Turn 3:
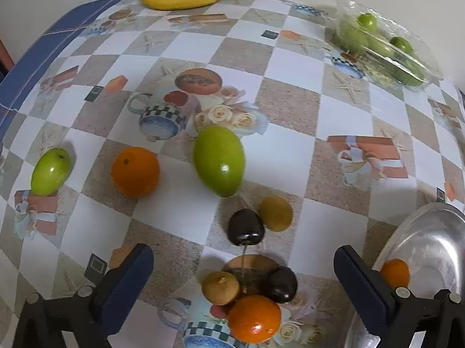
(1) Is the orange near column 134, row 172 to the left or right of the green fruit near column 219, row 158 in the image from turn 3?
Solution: Left.
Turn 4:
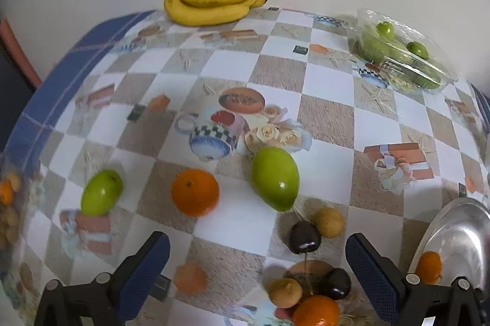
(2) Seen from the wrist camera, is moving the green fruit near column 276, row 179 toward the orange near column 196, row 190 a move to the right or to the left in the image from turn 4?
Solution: Left.
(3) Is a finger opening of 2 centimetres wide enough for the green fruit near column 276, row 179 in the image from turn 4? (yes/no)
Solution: No.
